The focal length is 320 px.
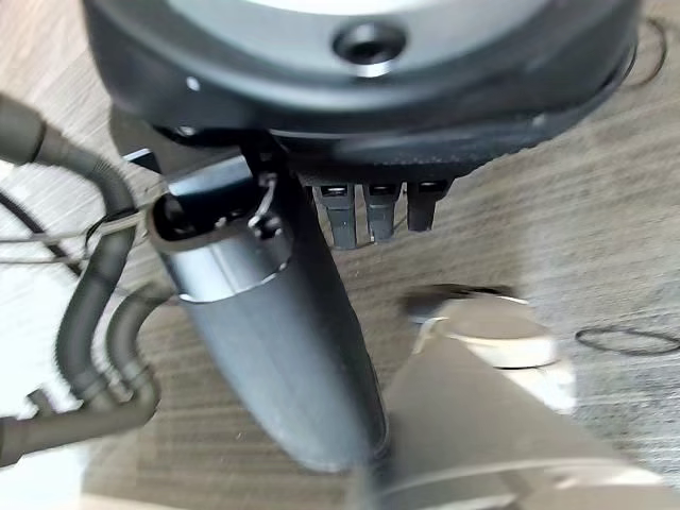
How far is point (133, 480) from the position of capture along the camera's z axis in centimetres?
96.3

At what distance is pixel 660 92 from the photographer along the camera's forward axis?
0.490 meters

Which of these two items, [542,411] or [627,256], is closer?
[542,411]

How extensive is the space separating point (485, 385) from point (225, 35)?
209mm

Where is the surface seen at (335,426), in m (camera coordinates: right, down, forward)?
(-0.001, 0.045, 0.091)

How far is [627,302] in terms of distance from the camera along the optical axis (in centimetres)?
49.8

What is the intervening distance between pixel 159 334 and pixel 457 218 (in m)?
0.894

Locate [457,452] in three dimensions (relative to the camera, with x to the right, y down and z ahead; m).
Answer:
(0.049, 0.077, 0.135)

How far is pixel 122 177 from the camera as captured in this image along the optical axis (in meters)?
0.490

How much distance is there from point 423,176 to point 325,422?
7.1 cm

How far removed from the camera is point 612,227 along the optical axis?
508 millimetres

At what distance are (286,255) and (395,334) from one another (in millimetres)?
599

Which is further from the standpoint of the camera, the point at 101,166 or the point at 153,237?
the point at 101,166

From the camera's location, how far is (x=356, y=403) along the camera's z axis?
93 mm

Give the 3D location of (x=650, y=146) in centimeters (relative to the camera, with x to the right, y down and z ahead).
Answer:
(48.0, -18.6, 49.1)

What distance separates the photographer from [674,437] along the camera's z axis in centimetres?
46.2

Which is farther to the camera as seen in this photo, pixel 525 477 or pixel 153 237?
pixel 525 477

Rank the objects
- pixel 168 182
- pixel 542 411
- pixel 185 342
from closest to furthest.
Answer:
pixel 168 182
pixel 542 411
pixel 185 342

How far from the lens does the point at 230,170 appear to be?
0.061m

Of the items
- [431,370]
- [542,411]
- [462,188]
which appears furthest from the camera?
[462,188]

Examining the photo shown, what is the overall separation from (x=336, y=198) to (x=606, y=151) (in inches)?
23.80

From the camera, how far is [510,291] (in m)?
0.560

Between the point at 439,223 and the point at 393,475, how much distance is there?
54.4cm
